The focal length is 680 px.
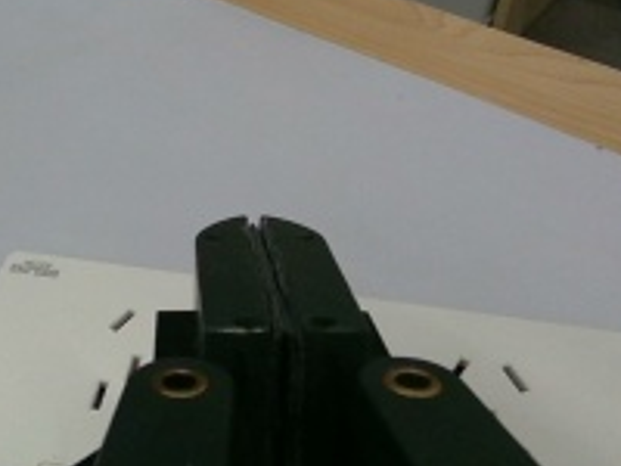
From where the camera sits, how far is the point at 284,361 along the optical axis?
77 millimetres

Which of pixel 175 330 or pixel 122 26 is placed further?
pixel 122 26

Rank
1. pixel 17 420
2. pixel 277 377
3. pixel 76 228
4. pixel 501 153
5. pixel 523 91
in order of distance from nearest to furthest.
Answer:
1. pixel 277 377
2. pixel 17 420
3. pixel 76 228
4. pixel 501 153
5. pixel 523 91

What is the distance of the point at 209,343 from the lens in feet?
0.248

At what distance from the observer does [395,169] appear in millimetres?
269

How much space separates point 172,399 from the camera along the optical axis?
6.6cm

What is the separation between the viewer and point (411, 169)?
269 mm

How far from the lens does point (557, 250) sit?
24.6cm

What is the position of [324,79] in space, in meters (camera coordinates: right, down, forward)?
(0.005, -0.069, 0.308)

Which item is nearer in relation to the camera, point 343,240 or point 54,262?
point 54,262

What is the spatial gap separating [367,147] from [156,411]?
0.222 meters

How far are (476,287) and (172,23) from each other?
0.663 ft

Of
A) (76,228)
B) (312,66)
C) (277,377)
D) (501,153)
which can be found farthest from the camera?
(312,66)

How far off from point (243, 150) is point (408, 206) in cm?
6.7

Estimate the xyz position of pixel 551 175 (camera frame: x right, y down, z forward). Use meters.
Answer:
(0.089, -0.022, 0.273)

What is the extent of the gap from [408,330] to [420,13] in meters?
0.261

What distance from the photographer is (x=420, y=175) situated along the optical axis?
267 mm

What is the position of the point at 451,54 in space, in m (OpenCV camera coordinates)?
(0.071, -0.093, 0.367)

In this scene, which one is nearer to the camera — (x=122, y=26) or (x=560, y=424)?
(x=560, y=424)

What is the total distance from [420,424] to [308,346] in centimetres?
1.5

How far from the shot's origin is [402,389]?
71 mm

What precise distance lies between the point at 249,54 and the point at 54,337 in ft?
0.615

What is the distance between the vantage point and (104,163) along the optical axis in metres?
0.257
